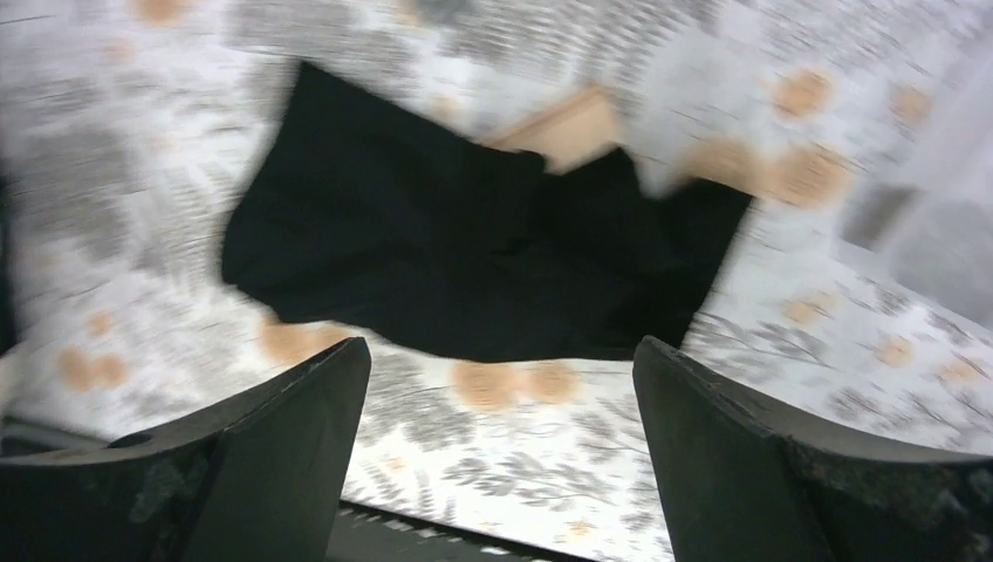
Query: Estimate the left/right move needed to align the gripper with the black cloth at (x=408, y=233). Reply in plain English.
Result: Approximately 5.3 cm to the left.
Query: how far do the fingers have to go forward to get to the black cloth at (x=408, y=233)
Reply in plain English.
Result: Still 12.8 cm.
